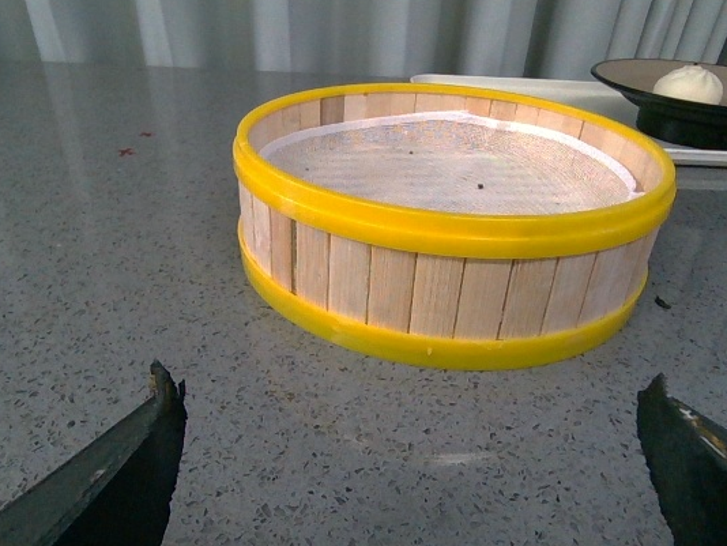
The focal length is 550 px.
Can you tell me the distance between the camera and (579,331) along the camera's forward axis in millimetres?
225

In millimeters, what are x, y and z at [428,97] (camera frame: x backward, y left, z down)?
(-379, -45, -121)

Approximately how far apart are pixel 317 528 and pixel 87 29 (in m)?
0.749

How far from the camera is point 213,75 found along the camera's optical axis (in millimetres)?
712

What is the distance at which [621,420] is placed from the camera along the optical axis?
201mm

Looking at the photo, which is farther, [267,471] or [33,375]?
[33,375]

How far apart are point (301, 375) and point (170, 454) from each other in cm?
12.6

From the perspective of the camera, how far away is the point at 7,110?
522 mm

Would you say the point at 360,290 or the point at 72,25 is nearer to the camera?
the point at 360,290

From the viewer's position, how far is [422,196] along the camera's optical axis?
307mm

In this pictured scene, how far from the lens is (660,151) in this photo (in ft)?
0.893

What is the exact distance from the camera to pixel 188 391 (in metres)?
0.203

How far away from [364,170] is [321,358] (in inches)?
6.04

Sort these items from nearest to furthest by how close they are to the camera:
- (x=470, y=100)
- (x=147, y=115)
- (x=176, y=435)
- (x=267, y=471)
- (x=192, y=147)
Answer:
(x=176, y=435) → (x=267, y=471) → (x=470, y=100) → (x=192, y=147) → (x=147, y=115)

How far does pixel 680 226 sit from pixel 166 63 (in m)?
0.636

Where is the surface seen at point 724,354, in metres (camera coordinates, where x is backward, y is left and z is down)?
(-0.239, -0.160, 0.036)

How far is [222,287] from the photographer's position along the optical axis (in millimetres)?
267

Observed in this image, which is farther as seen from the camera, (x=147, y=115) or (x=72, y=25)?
(x=72, y=25)

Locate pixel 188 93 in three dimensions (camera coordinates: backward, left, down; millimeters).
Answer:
(-634, 203, -208)

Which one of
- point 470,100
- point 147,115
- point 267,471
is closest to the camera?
point 267,471

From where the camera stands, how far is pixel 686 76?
1.551ft

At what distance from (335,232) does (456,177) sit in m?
0.156

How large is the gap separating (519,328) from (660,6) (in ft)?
2.150
